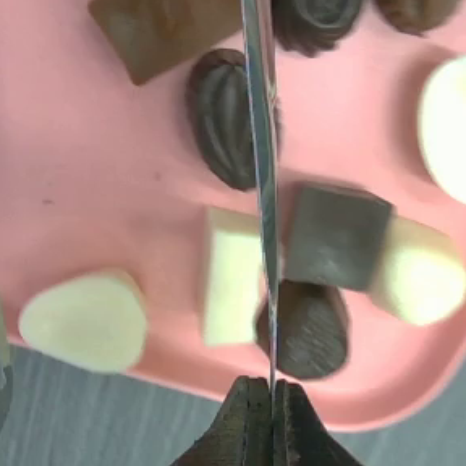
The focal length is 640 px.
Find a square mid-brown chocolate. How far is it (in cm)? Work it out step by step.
Location: (337, 237)
Edges: (326, 285), (348, 188)
Size in pixels = √((348 − 326)² + (285 − 188)²) = 99 px
Real size ≈ 2.8 cm
Depth = focal length × real size ÷ size in pixels = 640 × 2.8 ÷ 99 = 18.1 cm
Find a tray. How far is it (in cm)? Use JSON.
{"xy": [84, 156], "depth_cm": 17.0}
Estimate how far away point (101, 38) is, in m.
0.16
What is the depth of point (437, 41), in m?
0.17
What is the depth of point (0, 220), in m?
0.17
